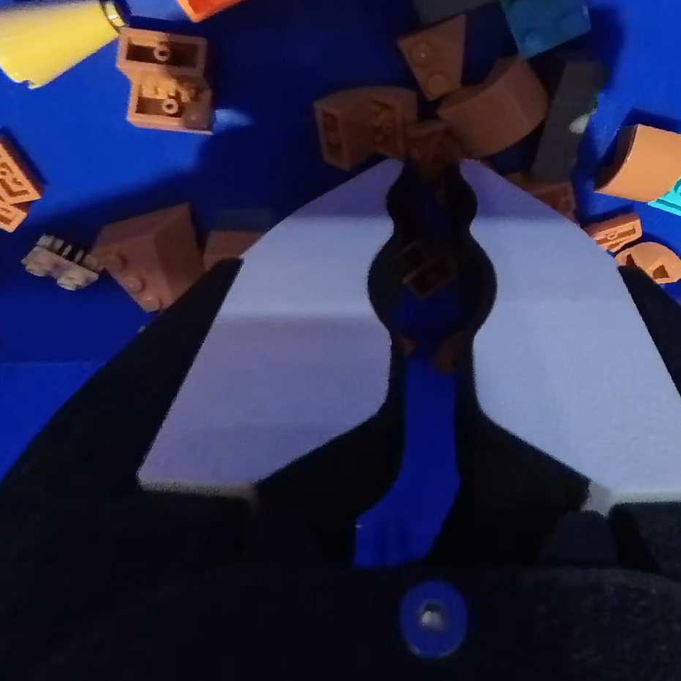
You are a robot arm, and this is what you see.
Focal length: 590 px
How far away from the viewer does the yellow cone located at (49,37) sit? It's 4.2 inches away.
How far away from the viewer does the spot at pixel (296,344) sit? It's 3.3 inches away.
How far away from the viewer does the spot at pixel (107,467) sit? It's 2.9 inches away.
